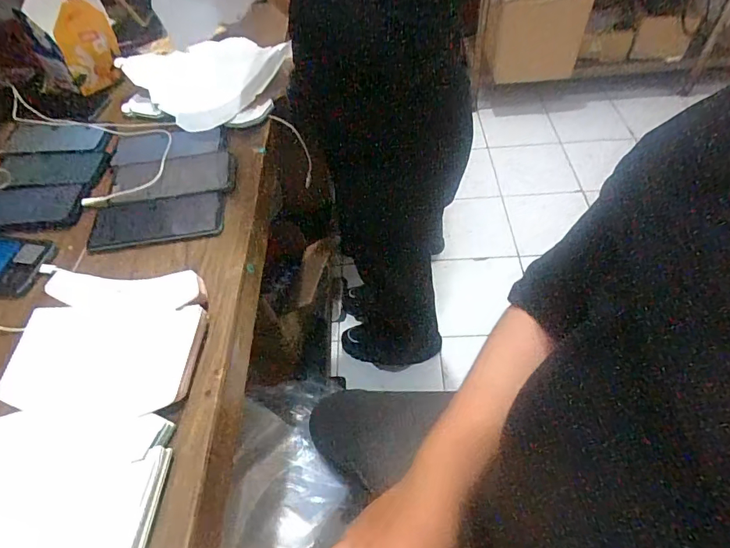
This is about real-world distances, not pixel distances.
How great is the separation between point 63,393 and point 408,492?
1.099 feet

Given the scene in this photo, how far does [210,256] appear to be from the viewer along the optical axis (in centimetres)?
53.8

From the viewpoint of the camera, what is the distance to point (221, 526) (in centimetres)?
69.9

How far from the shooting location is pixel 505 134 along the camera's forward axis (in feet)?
5.815

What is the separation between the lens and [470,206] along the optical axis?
1.580 m

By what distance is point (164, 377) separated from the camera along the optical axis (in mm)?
424

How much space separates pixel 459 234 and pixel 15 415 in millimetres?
1305

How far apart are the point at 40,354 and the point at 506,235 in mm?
1364

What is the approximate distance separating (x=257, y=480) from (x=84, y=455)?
16.23 inches

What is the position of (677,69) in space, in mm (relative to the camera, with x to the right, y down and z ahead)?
(1196, -782, 1724)

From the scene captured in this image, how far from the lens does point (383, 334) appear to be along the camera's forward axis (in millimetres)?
1280

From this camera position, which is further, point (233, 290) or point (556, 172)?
point (556, 172)

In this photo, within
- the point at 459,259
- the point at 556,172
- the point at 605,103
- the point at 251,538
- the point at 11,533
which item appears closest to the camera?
the point at 11,533

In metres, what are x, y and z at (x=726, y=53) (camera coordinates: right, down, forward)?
(1.318, -0.804, 1.646)

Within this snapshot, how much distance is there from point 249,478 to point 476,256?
1002mm

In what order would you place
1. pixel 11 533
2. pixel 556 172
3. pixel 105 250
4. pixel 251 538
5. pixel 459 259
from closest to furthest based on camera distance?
1. pixel 11 533
2. pixel 105 250
3. pixel 251 538
4. pixel 459 259
5. pixel 556 172

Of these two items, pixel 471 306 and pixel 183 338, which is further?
pixel 471 306

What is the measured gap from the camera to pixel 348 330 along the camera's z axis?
1309 mm

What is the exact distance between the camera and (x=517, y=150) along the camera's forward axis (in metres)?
1.725

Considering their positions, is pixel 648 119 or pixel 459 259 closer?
pixel 459 259

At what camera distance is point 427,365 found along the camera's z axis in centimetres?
123.1

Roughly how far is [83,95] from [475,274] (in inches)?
45.53

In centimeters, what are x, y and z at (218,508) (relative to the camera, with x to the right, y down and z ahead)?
(-23.1, 36.9, 71.0)
